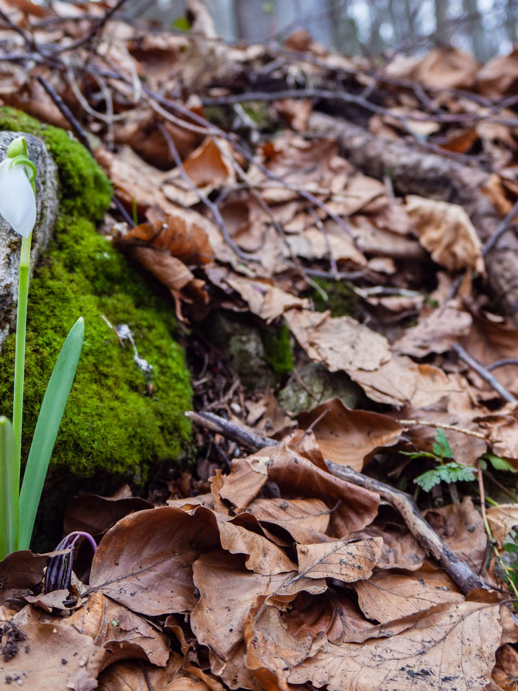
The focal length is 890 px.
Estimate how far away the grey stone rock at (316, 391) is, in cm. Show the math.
Edge pixels: (279, 400), (362, 389)
Physical span ≈ 4.4 cm
Span in pixels = √((362 - 279)² + (400 - 389)²) = 84 px
Depth = focal length · physical span / span in pixels = 890 · 4.4 / 84 = 46.6 cm
